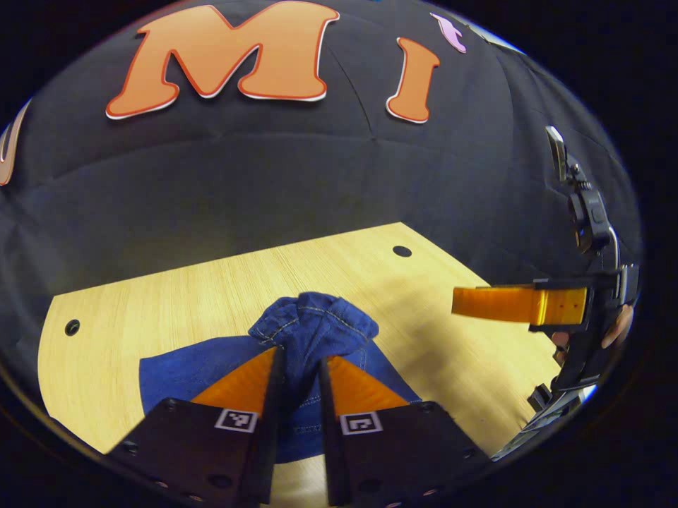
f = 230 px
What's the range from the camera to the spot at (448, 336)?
35.0 centimeters.
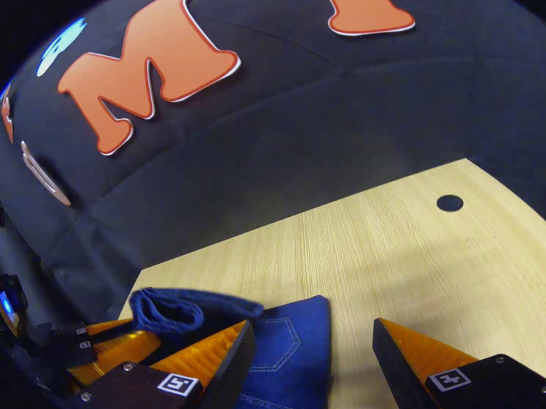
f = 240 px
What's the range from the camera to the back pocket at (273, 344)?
26.0 centimeters.
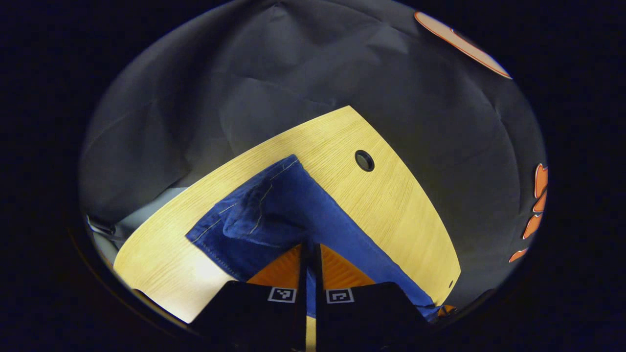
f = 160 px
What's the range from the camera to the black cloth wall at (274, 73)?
41.5 centimeters.
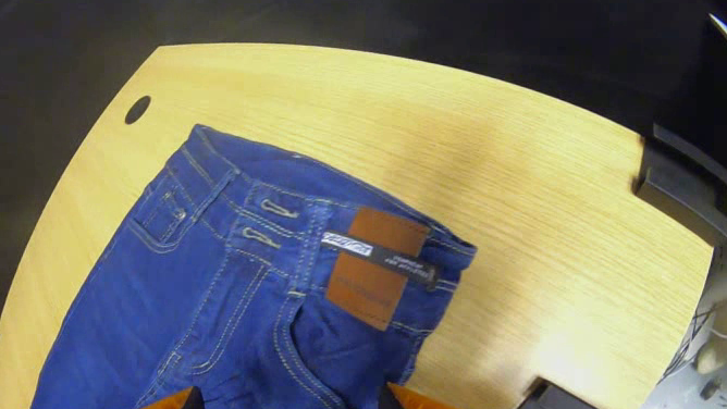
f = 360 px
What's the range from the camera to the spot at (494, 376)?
16.9 centimeters.
